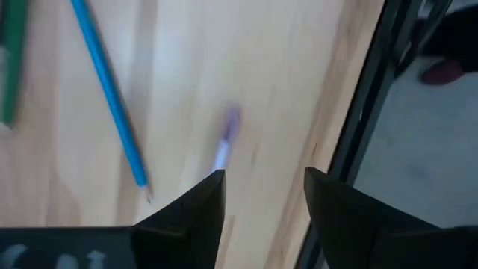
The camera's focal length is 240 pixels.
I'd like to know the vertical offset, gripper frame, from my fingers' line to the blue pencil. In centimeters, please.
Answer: 7 cm up
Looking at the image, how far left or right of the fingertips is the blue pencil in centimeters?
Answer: 10 cm to the left
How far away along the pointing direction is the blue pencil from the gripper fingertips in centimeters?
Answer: 6 cm
